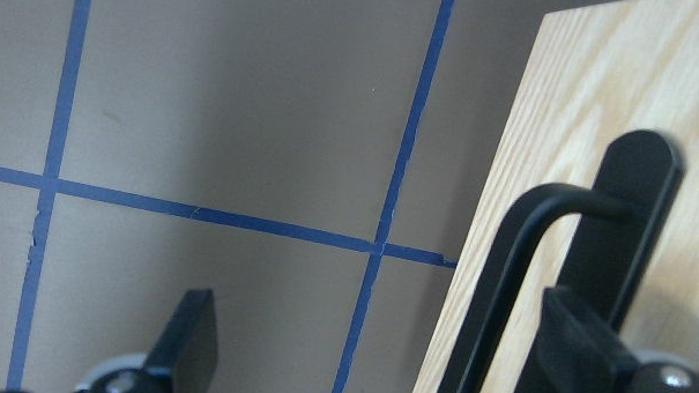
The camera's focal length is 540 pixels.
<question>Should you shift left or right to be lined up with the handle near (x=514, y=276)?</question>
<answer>Easy: right.</answer>
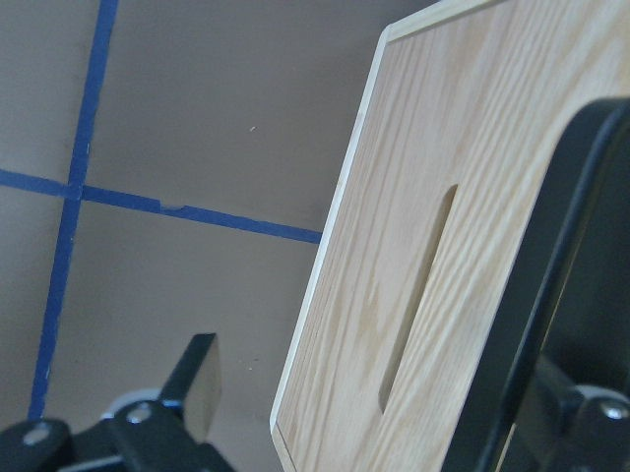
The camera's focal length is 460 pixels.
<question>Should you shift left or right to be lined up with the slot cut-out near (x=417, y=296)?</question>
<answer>Easy: right.</answer>
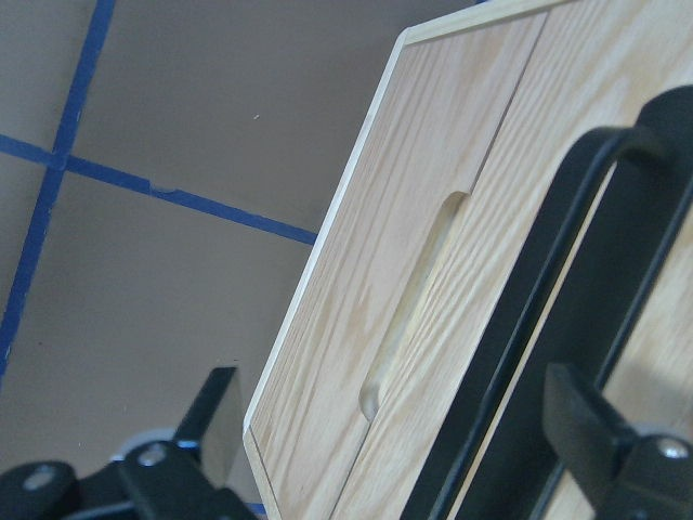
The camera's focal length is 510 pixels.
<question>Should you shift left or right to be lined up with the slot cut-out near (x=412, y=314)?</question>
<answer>Easy: right.</answer>
